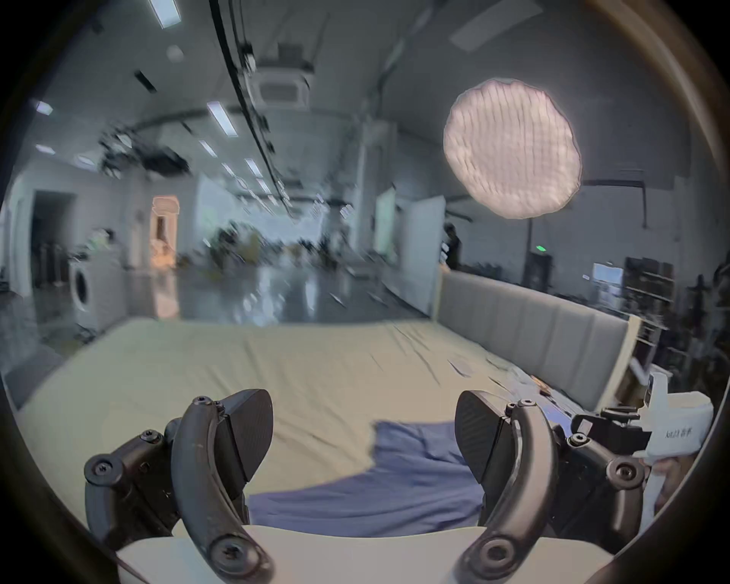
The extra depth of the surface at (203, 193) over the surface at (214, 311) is 2.79 meters.
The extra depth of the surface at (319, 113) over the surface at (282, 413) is 4.59 meters.
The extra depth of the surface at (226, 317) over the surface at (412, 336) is 1.22 meters.
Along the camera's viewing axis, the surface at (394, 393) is 0.65 meters out.
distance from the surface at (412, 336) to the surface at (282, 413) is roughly 0.81 meters
